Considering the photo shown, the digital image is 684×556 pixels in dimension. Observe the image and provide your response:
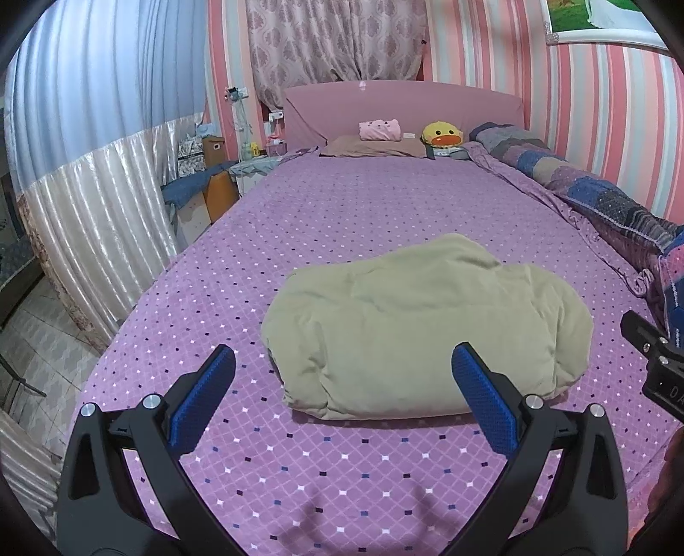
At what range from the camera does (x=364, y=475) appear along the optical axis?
10.29 inches

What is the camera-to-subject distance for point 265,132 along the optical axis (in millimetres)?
1965

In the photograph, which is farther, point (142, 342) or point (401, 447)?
point (142, 342)

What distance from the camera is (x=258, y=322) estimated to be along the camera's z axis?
49.3cm

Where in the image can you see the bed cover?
(325, 508)

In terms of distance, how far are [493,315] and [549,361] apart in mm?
123

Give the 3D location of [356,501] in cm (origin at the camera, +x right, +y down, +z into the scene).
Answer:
(1.7, 27.3, 23.0)

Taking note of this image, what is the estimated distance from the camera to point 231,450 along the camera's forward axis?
288 mm

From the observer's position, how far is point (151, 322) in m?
0.499

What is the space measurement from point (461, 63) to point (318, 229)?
202.9 cm

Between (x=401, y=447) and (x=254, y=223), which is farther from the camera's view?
(x=254, y=223)

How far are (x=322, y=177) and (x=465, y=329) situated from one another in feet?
3.635

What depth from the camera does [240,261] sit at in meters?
0.671

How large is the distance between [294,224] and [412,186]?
22.09 inches

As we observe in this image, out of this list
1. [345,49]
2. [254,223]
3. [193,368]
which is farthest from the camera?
[345,49]

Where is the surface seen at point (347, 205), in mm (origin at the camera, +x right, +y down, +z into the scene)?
(17, -244, 921)

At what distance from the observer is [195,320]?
19.78 inches

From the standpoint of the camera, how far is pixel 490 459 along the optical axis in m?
0.249
